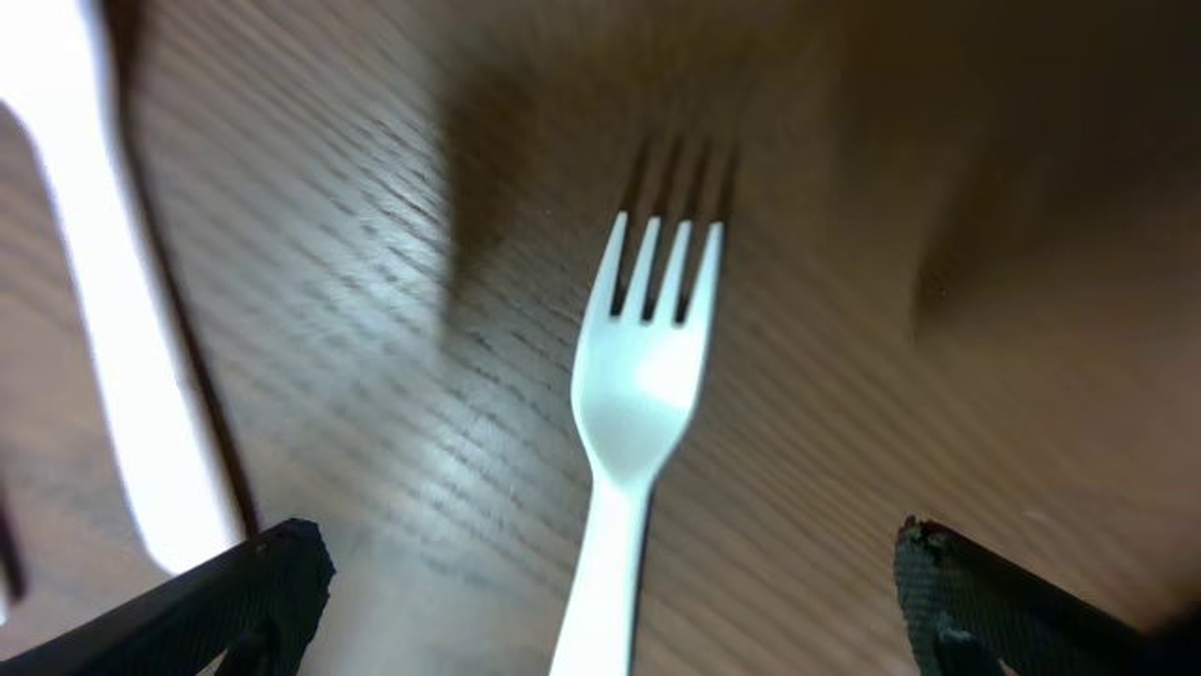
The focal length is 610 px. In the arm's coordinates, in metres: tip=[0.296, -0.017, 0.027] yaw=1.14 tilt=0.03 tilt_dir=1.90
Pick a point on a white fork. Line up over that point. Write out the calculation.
White fork: pixel (640, 357)
Where the gripper would land: (597, 433)
Error right in the image ≈ 0.009 m
Error up in the image ≈ 0.017 m
Image right, in the arm's axes = (cos(yaw), sin(yaw)) = (cos(1.14), sin(1.14)) = (0.418, 0.909)
Image up, in the arm's axes = (-sin(yaw), cos(yaw)) = (-0.909, 0.418)
Move = error right * image right + error up * image up = 0.009 * (0.418, 0.909) + 0.017 * (-0.909, 0.418) = (-0.012, 0.015) m
Goal = tip + move = (0.296, -0.017) + (-0.012, 0.015) = (0.284, -0.002) m
Distance to move = sqrt((-0.012)^2 + 0.015^2) = 0.019 m
Already lined up (within 0.02 m)? 0.019 < 0.02, so yes
